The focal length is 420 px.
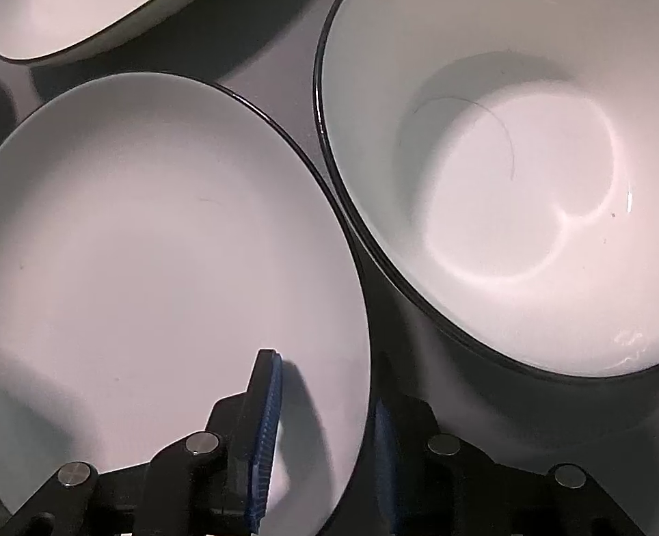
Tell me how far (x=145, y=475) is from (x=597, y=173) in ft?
0.546

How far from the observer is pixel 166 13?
0.487 feet

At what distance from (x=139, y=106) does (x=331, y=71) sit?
0.073 m

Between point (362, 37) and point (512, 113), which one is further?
point (512, 113)

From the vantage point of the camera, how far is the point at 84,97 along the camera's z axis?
13.5 cm

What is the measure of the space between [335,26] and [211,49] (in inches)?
3.29

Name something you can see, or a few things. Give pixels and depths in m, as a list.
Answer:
- small plate (145, 283): 0.153 m

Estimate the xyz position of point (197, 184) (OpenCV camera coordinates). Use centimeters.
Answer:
(-4.6, -2.9, 14.1)

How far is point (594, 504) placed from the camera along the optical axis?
0.184 feet

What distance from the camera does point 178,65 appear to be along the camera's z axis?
16.7 cm

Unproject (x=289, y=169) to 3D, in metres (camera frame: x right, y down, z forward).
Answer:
(-0.012, -0.029, 0.122)

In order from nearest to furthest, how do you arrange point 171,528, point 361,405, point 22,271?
point 171,528 → point 361,405 → point 22,271

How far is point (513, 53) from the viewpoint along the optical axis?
0.132 metres

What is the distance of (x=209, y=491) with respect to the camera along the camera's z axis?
6.7 cm

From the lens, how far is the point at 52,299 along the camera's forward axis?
16.0cm

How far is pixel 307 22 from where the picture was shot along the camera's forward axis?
16.1cm

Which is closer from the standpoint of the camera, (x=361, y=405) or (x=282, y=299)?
(x=361, y=405)

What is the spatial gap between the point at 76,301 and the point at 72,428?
0.185 ft
